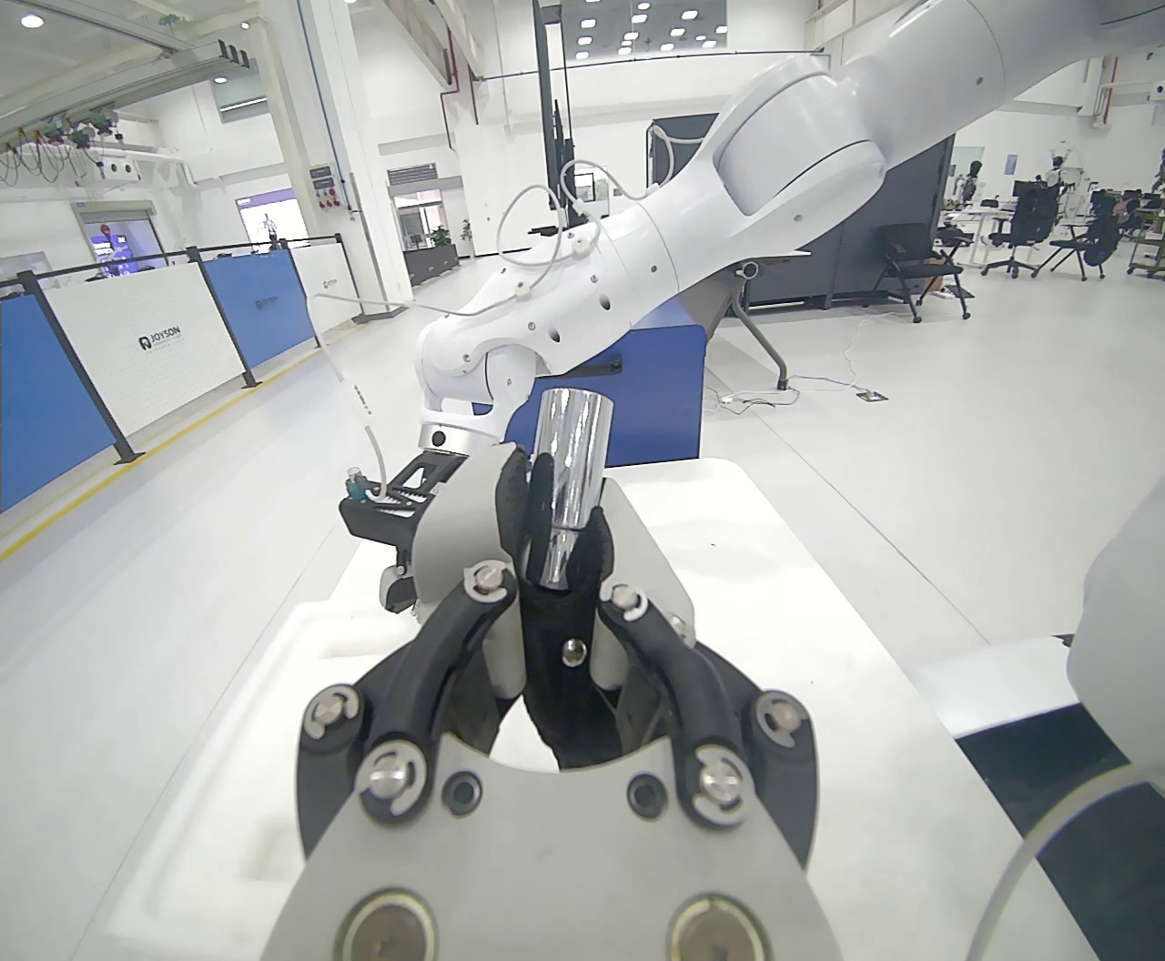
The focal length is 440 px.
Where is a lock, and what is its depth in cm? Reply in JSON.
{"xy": [572, 456], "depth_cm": 12.5}
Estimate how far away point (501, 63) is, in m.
5.596
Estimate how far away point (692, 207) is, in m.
0.322
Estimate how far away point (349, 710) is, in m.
0.073
